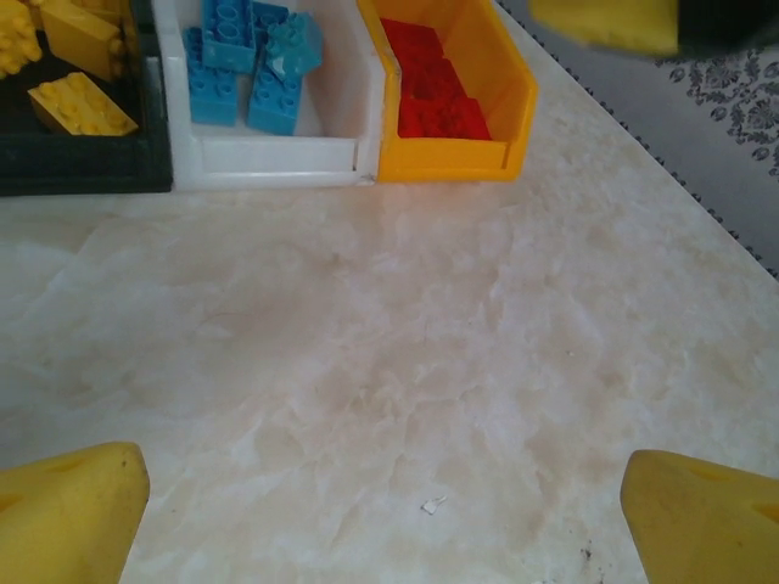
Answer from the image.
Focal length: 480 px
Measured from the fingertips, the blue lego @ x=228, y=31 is 30.5 cm away.
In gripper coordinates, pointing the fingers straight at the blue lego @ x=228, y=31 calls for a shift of 10.0 cm to the left and 9.1 cm up.
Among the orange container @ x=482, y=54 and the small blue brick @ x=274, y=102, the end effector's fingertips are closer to the small blue brick.
